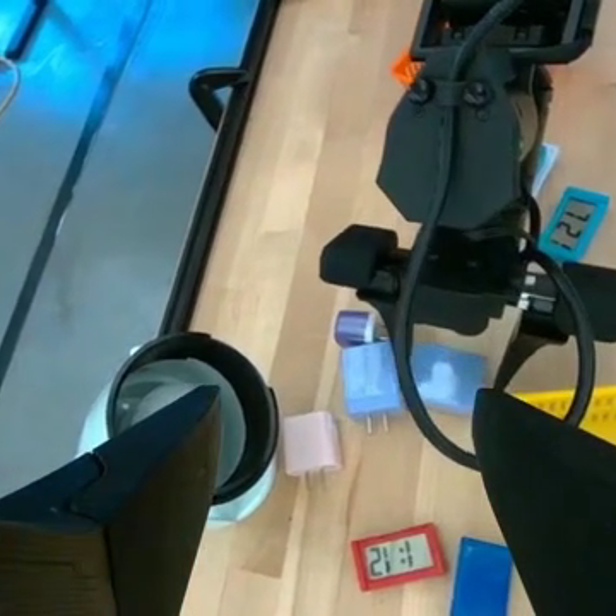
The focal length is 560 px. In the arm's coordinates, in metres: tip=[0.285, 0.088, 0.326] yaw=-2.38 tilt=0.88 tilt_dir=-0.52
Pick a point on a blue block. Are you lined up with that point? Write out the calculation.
Blue block: at (485, 563)
Spot straight below the gripper: (466, 546)
Offset right in the picture ≈ 0.011 m
Offset up in the picture ≈ -0.012 m
Picture right, in the arm's axes = (cos(yaw), sin(yaw)) = (cos(-2.38), sin(-2.38)) = (-0.724, -0.690)
Picture up, in the arm's axes = (-sin(yaw), cos(yaw)) = (0.690, -0.724)
Move = offset right × picture right + offset up × picture up = 0.011 × (-0.724, -0.690) + (-0.012) × (0.690, -0.724) = (-0.016, 0.001) m
Goal = tip + move = (0.285, 0.088) + (-0.016, 0.001) = (0.269, 0.089) m
Length of the move = √((-0.016)² + 0.001²) = 0.016 m
Lined up (within 0.02 m)? 0.016 < 0.02, so yes
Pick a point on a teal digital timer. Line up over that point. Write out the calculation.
Teal digital timer: at (568, 233)
Spot straight below the gripper: (466, 546)
Offset right in the picture ≈ 0.114 m
Offset up in the picture ≈ 0.230 m
Picture right, in the arm's axes = (cos(yaw), sin(yaw)) = (cos(-2.38), sin(-2.38)) = (-0.724, -0.690)
Picture up, in the arm's axes = (-sin(yaw), cos(yaw)) = (0.690, -0.724)
Move = offset right × picture right + offset up × picture up = 0.114 × (-0.724, -0.690) + 0.230 × (0.690, -0.724) = (0.076, -0.245) m
Goal = tip + move = (0.285, 0.088) + (0.076, -0.245) = (0.361, -0.157) m
Length of the move = √(0.076² + (-0.245)²) = 0.257 m
Lined up to begin with (within 0.02 m)? 0.257 ≥ 0.02, so no
